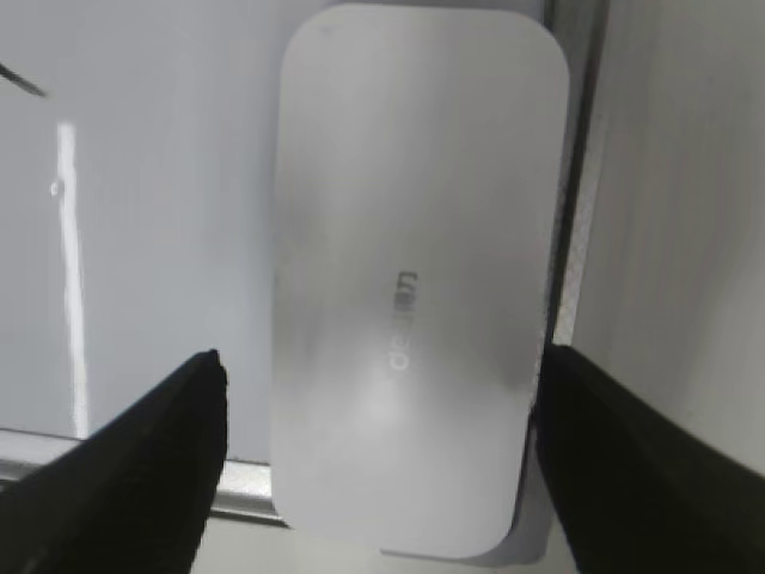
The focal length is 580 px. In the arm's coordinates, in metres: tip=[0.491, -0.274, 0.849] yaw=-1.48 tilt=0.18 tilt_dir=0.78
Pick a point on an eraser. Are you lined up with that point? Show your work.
Eraser: at (420, 274)
Where the gripper would land: (387, 351)
Error right in the image ~ 0.008 m
Error up in the image ~ 0.018 m
Image right, in the arm's axes = (cos(yaw), sin(yaw)) = (cos(-1.48), sin(-1.48)) = (0.091, -0.996)
Image up, in the arm's axes = (-sin(yaw), cos(yaw)) = (0.996, 0.091)
Move = error right * image right + error up * image up = 0.008 * (0.091, -0.996) + 0.018 * (0.996, 0.091) = (0.019, -0.006) m
Goal = tip + move = (0.491, -0.274) + (0.019, -0.006) = (0.510, -0.280) m
Distance to move = sqrt(0.019**2 + (-0.006)**2) = 0.01992 m
Lined up (within 0.02 m)? 0.01992 < 0.02, so yes
